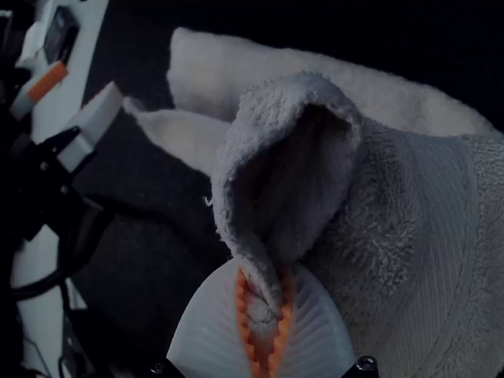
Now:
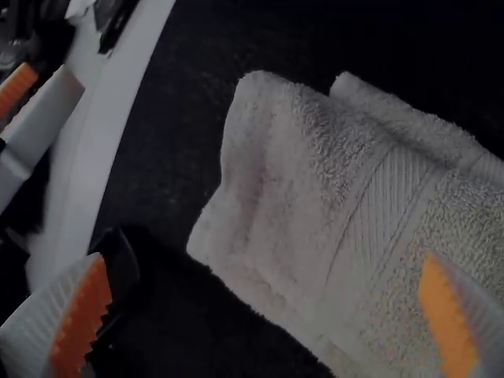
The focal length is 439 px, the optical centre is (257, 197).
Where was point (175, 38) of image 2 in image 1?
[107, 52]
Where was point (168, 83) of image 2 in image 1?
[105, 84]
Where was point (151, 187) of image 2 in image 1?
[99, 159]
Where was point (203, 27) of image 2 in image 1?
[124, 38]
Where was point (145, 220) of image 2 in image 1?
[97, 185]
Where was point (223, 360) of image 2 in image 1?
[154, 259]
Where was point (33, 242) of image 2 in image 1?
[16, 263]
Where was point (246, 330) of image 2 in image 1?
[165, 226]
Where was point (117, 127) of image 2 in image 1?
hidden
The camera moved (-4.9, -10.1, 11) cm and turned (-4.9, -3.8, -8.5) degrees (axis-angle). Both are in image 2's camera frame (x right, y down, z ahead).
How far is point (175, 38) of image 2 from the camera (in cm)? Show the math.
Match in image 1: (107, 52)
Lens distortion: too large to triangulate
Depth ~ 37.0 cm
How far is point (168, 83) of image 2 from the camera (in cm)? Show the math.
Match in image 1: (105, 84)
Lens distortion: too large to triangulate
Depth ~ 36.9 cm
